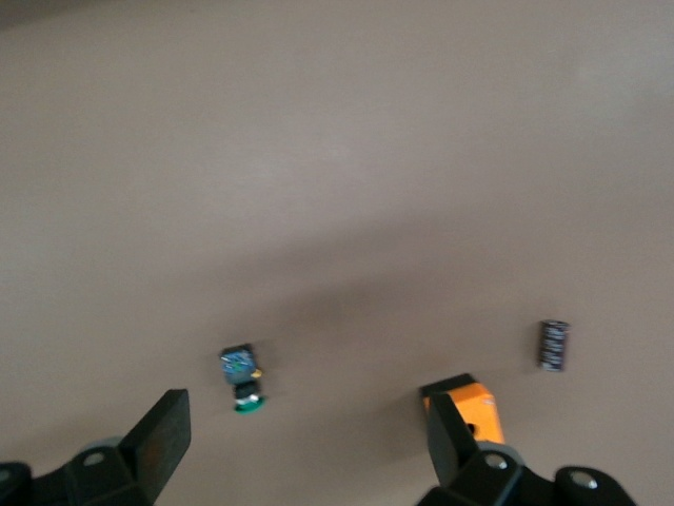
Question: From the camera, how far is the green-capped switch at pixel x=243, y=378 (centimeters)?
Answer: That's 49.1 centimeters.

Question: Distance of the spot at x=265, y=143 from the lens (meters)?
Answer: Looks like 0.482 meters.

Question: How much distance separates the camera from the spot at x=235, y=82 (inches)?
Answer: Approximately 18.5 inches.

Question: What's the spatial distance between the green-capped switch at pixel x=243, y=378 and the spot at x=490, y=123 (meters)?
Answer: About 0.432 meters.

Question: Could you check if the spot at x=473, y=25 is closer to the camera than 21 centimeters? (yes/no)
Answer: No.

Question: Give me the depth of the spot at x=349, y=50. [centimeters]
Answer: Close to 47.5 centimeters.

